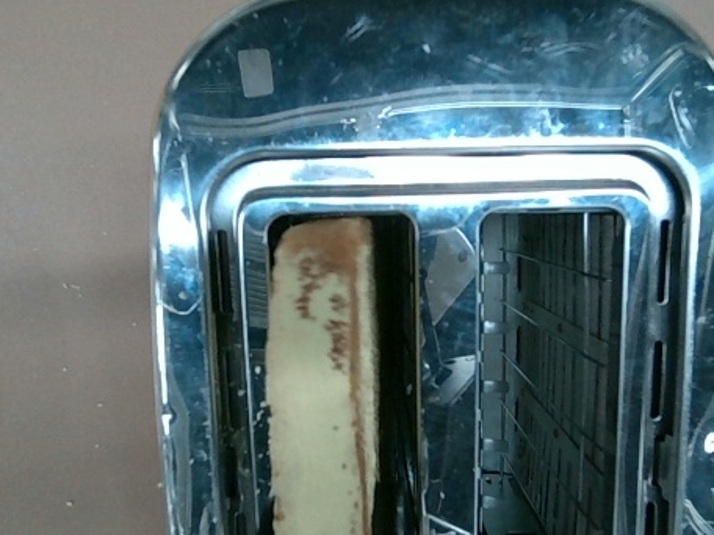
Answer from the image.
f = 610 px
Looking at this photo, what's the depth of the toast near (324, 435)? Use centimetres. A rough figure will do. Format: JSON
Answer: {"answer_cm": 13}
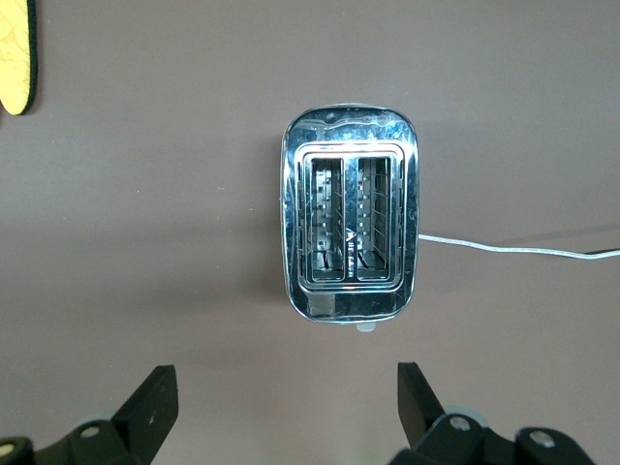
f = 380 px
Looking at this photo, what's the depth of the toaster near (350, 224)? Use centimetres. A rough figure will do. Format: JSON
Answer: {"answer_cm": 42}
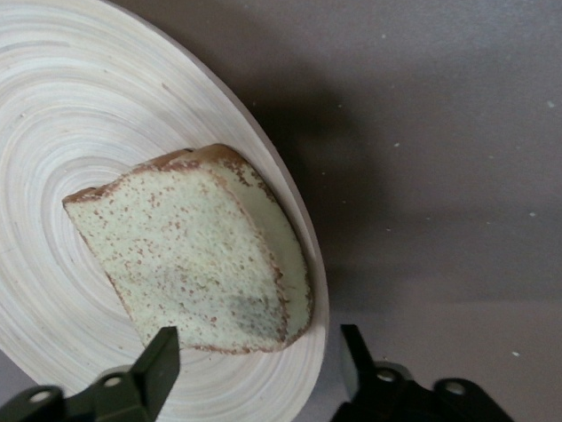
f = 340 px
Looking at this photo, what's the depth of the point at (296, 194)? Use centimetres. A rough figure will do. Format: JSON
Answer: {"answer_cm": 14}
